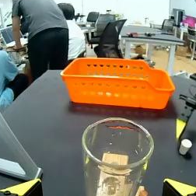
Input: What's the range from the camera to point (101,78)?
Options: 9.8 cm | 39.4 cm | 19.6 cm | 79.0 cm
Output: 39.4 cm
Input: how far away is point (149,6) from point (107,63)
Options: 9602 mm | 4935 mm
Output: 4935 mm
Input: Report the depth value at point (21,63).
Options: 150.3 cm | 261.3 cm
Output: 261.3 cm
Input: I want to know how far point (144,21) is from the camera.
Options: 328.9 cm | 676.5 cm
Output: 328.9 cm
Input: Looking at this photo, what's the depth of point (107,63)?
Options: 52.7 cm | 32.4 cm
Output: 52.7 cm
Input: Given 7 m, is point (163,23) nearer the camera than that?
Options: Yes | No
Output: Yes
